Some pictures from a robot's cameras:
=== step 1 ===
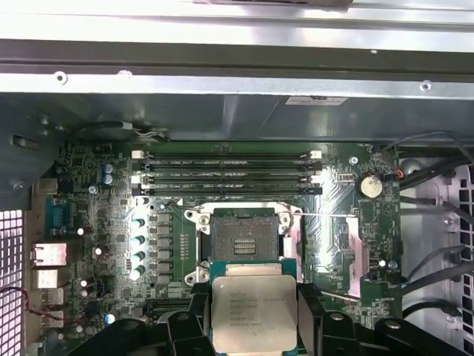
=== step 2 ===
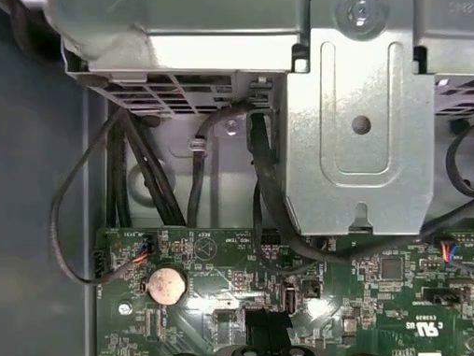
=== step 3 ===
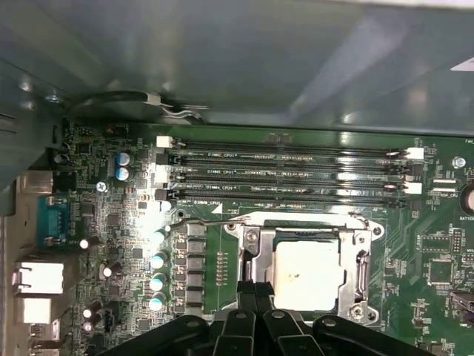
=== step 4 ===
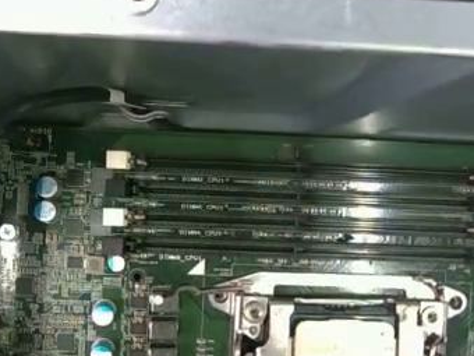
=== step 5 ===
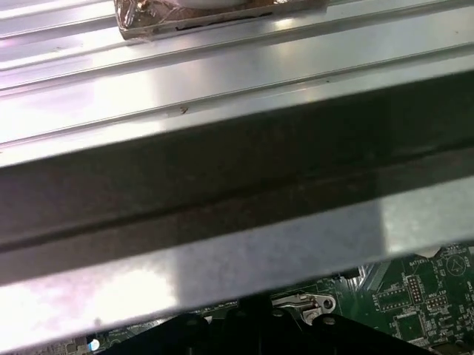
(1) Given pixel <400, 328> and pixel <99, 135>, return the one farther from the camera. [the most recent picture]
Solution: pixel <99, 135>
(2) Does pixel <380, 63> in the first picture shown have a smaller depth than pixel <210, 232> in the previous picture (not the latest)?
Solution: yes
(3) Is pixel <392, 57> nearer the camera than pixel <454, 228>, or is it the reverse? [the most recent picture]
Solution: pixel <454, 228>
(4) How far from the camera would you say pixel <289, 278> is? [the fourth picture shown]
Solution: 21.9 cm
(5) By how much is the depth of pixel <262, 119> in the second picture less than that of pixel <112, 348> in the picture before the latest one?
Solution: 6.5 cm
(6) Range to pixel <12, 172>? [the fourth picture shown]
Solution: 20.5 cm
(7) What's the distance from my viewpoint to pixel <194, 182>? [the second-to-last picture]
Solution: 21.4 cm
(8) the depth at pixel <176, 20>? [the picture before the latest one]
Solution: 6.6 cm
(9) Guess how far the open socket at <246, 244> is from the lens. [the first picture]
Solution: 25.4 cm
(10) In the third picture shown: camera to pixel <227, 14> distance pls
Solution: 7.0 cm
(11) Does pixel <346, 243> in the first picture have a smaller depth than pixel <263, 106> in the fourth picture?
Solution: no
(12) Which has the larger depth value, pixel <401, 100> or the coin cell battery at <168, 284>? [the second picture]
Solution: the coin cell battery at <168, 284>
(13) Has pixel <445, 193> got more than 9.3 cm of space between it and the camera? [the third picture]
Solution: yes
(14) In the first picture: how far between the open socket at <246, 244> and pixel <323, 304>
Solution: 13.5 cm
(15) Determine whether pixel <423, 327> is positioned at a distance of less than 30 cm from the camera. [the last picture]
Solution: yes
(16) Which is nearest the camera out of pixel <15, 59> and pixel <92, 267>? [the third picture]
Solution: pixel <15, 59>
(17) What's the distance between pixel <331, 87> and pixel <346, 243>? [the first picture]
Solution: 18.8 cm
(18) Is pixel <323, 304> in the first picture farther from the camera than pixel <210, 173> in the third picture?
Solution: no
